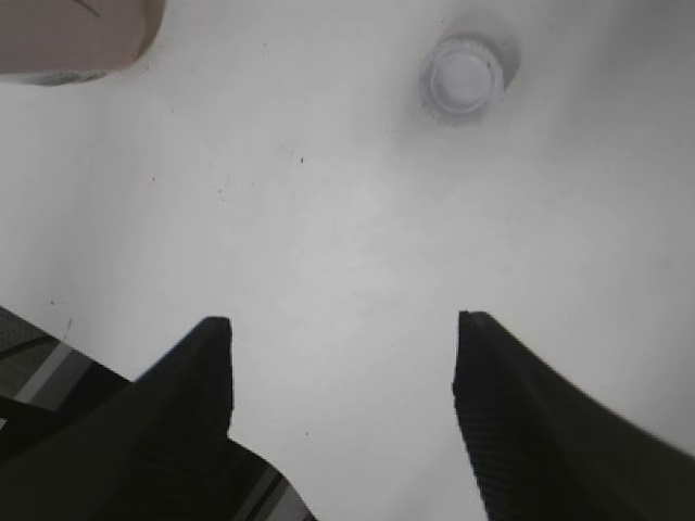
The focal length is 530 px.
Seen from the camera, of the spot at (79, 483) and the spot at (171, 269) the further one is the spot at (171, 269).
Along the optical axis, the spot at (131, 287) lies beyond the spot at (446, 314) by 48 mm.
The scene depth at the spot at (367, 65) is 201 mm.
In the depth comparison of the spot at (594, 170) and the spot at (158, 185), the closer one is the spot at (594, 170).
